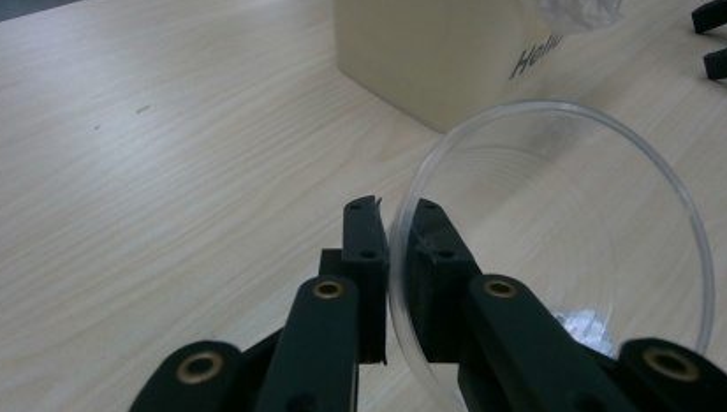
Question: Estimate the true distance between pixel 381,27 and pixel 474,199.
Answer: ~12.9 centimetres.

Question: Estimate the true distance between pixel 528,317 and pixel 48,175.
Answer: ~28.6 centimetres.

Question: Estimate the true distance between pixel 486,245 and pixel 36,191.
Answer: ~27.1 centimetres.

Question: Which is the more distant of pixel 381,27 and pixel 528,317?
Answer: Pixel 381,27.

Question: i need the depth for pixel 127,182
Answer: ~23.5 centimetres.

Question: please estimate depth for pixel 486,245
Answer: ~21.8 centimetres.

